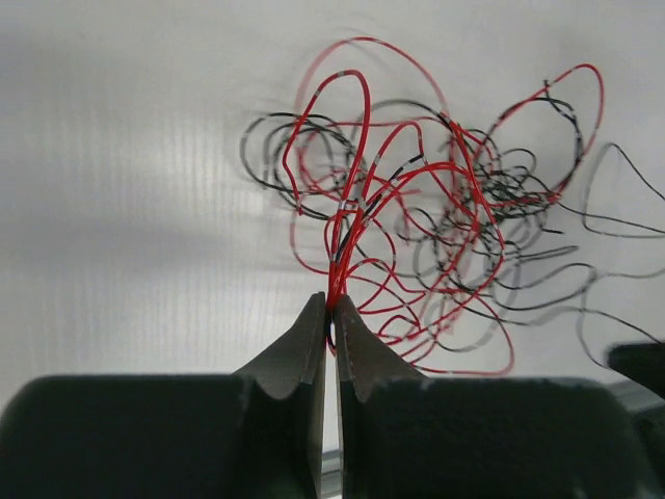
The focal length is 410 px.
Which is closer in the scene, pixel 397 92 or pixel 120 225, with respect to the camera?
pixel 120 225

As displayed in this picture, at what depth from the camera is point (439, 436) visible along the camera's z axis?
0.030 metres

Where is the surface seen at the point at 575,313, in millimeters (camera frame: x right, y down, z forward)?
(235, 48, 365)

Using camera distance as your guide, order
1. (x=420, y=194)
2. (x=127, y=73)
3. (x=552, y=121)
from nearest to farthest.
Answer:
(x=127, y=73)
(x=420, y=194)
(x=552, y=121)

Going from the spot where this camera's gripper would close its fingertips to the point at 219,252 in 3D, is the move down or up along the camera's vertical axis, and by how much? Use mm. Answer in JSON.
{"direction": "up", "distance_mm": 22}

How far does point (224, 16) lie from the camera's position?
18.4 centimetres

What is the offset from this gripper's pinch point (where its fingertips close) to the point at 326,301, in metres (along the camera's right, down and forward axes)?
(0.003, -0.003, -0.011)

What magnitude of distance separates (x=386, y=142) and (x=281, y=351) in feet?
0.580

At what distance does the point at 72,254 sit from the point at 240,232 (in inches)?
2.98

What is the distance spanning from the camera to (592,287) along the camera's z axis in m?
0.368

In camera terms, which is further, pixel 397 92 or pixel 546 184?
pixel 546 184

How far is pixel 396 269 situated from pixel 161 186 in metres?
0.148

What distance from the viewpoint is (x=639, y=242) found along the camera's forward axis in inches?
15.21

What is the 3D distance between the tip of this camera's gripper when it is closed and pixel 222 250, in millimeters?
81

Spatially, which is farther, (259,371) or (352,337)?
(352,337)

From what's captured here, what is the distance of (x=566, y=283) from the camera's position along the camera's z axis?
347 millimetres

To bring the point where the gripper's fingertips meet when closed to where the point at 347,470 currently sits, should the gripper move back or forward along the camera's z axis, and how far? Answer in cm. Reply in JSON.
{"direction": "back", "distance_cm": 8.6}

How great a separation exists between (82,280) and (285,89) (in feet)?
0.434

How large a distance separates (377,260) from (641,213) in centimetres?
30.3

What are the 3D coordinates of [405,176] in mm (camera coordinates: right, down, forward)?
(52, -52, 247)

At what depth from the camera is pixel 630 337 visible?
0.426 meters

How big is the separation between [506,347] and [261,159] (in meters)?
0.255

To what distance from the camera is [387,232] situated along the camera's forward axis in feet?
0.822

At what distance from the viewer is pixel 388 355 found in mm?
89

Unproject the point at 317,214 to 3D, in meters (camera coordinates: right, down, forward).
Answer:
(-0.002, -0.026, 0.228)

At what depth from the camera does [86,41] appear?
165 mm

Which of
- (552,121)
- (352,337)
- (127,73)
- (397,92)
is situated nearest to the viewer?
(352,337)
